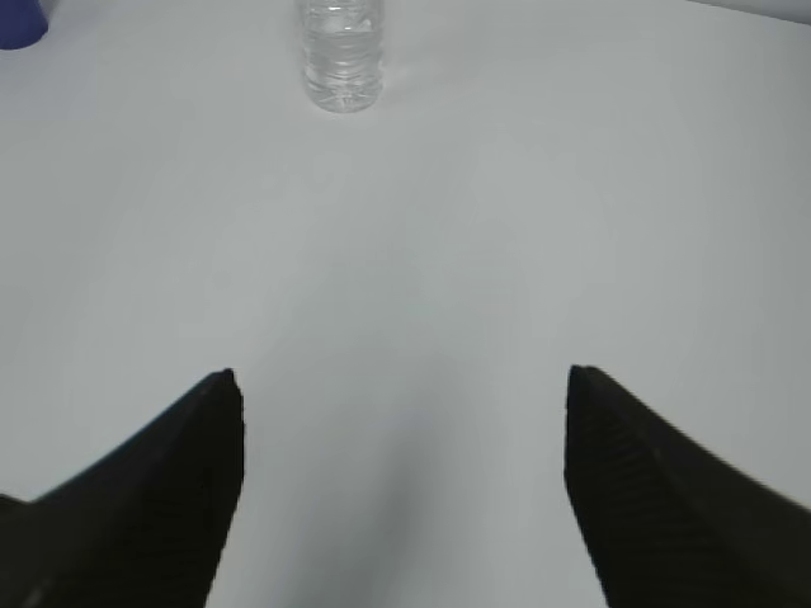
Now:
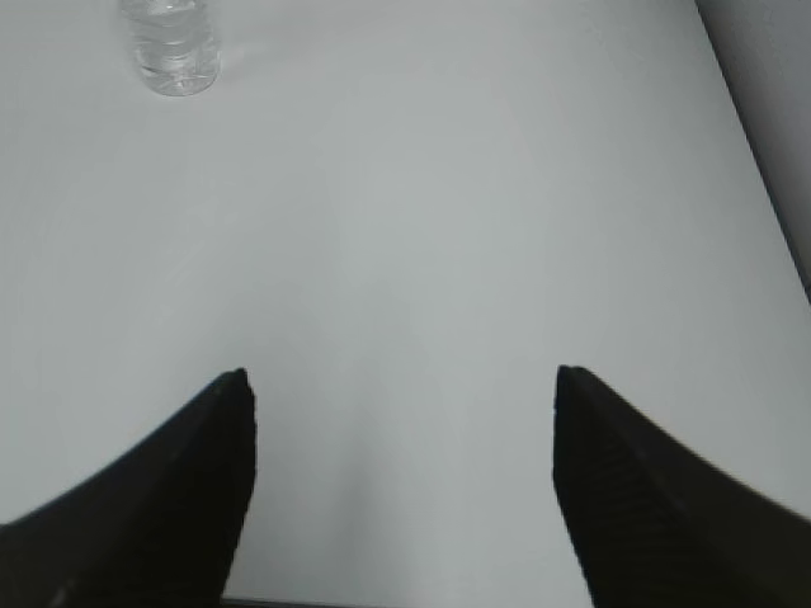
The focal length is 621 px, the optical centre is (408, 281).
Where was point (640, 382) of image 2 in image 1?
hidden
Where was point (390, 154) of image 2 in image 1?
[543, 203]
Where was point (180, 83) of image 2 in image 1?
[342, 100]
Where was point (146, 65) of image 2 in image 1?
[313, 80]
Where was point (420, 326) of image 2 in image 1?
[549, 405]
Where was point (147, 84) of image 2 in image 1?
[311, 97]
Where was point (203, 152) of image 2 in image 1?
[353, 176]
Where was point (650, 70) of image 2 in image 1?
out of view
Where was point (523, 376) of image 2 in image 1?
hidden
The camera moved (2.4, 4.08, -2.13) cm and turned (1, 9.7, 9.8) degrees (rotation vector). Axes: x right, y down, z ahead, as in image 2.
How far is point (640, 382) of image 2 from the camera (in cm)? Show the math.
In image 1: hidden, so can't triangulate
Estimated depth: about 38.5 cm
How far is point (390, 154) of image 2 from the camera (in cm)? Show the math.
In image 1: (543, 203)
Lens distortion: small
Without the rotation = (543, 203) rotated by (-1, -9.7, -9.8) degrees = (422, 203)
Shift in y = 203 - 154 = 49 px
Pixels from centre = 203 - 281 = -78 px
Depth = (focal length * move down - pixels from centre * move ahead) / shift = (621 * 4.08 - (-78) * (-2.13)) / 49 = (2533.68 - 166.14) / 49 = 2367.54 / 49 = 48.3 cm
